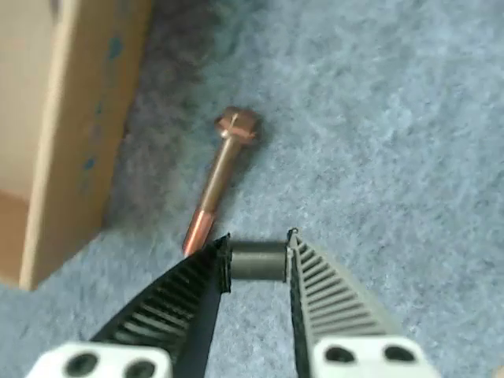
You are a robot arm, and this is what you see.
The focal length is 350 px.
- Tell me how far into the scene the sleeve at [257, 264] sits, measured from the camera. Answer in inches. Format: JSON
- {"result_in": 4.5}
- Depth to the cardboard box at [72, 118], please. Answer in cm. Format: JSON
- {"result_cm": 12.0}
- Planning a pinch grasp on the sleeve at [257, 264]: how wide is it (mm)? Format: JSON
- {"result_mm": 13}
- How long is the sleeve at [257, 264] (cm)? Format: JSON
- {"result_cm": 1.9}
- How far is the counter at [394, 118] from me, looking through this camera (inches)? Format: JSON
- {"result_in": 5.7}
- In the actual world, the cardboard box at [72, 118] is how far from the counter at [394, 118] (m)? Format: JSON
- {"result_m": 0.121}
